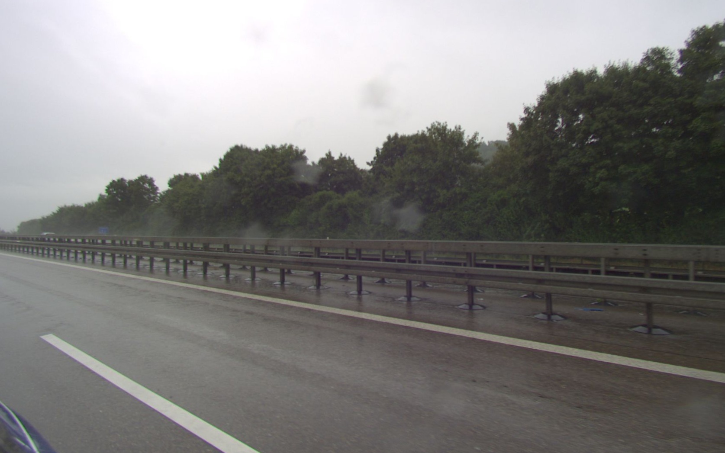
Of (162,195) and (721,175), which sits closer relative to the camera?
(721,175)

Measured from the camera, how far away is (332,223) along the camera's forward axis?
42.5m

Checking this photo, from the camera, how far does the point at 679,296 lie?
5218mm

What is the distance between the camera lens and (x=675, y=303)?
17.3 feet

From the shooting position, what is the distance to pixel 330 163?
174ft

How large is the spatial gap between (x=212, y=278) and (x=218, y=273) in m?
2.04

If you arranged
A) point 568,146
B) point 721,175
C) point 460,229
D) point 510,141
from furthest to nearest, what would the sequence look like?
point 510,141 > point 460,229 > point 568,146 > point 721,175

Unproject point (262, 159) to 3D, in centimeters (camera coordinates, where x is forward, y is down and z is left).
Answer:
(5002, -751, 1161)

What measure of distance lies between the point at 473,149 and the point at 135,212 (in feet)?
205

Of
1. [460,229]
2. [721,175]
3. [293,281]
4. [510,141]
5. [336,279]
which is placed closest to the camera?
[336,279]

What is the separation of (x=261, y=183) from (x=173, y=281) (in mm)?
36586

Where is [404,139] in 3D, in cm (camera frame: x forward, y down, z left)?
(4548, -889, -449)

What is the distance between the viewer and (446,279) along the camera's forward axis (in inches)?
292

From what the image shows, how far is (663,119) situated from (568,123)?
4884mm

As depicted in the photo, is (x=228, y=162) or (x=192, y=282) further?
(x=228, y=162)

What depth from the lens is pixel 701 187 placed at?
23.6 meters

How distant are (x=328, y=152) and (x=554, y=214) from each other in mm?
31849

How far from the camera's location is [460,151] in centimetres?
3537

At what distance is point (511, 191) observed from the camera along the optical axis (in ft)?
125

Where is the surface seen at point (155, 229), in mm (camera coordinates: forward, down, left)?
(68717, 538, 32779)

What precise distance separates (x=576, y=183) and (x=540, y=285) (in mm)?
25552

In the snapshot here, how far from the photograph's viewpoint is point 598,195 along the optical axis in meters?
26.8

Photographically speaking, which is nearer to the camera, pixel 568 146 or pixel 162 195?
pixel 568 146
